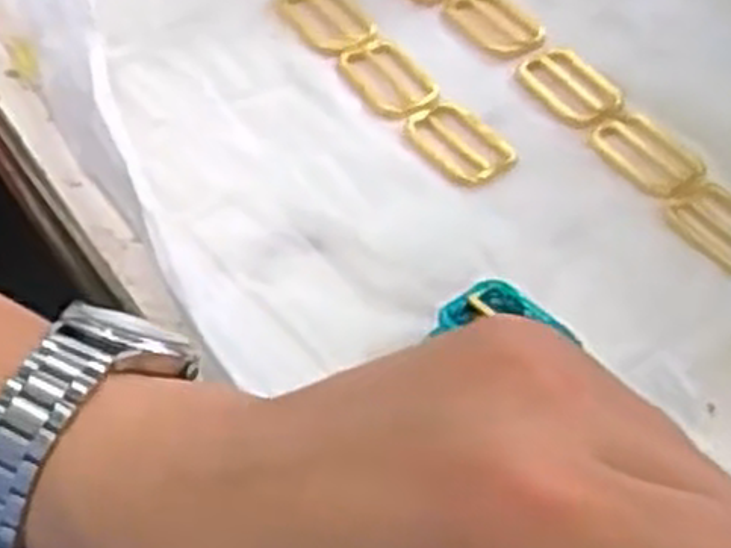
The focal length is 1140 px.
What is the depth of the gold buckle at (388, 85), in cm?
50.3
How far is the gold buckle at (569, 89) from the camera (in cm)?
49.7
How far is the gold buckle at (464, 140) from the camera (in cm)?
48.0
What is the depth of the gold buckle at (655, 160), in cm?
47.0
